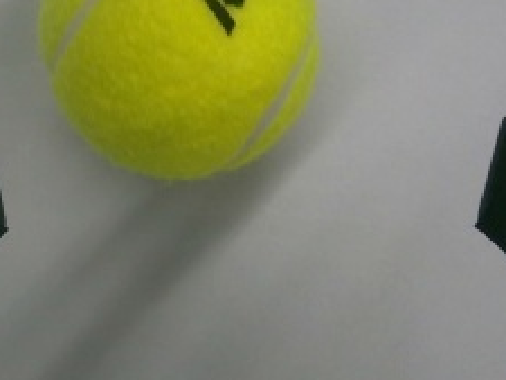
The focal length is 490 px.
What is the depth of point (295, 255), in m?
0.161
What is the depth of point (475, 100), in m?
0.178
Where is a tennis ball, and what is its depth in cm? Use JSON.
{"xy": [181, 32], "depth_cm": 9.3}
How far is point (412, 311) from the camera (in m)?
0.169
